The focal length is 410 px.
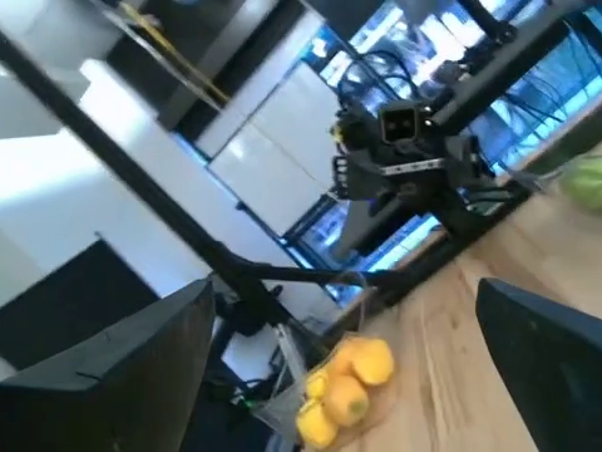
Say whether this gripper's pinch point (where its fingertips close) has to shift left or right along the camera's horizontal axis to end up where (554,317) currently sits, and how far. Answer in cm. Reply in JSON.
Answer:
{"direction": "right", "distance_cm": 3.6}

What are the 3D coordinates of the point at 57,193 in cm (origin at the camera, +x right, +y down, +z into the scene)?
(-178.9, -23.4, 304.0)

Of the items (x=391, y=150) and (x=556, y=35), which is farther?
(x=556, y=35)

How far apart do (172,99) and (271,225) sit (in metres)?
1.324

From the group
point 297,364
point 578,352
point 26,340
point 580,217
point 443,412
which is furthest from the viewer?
point 26,340

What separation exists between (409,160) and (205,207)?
10.538 feet

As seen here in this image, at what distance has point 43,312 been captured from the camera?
2.173 m

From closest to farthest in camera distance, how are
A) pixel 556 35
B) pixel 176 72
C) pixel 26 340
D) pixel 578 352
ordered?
pixel 578 352 < pixel 556 35 < pixel 26 340 < pixel 176 72

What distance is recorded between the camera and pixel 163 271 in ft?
11.382

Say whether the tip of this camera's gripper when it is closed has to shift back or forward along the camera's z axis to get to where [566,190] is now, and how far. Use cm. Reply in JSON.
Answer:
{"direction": "forward", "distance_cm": 34.1}

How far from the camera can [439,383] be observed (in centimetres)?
44.8

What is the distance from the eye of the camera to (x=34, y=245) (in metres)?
2.642

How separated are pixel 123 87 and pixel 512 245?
11.744 ft

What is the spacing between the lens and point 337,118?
1.897ft

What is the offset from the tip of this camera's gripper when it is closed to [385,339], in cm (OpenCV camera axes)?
(11.8, 15.8, 52.2)

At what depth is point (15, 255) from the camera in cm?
256.0

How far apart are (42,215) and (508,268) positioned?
3072 millimetres

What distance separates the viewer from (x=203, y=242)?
74.6cm

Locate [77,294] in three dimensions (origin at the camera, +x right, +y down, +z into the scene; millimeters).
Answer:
(-1211, 371, 2237)

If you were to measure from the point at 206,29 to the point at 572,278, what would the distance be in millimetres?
3319

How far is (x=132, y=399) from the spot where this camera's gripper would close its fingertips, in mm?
59

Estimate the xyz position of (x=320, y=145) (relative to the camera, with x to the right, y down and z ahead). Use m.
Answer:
(0.162, -0.658, 3.335)

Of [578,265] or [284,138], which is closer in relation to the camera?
[578,265]

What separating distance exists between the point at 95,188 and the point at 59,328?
59.86 inches

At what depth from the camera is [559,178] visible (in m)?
0.457

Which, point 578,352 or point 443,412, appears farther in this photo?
point 443,412

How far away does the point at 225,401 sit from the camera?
86.3cm
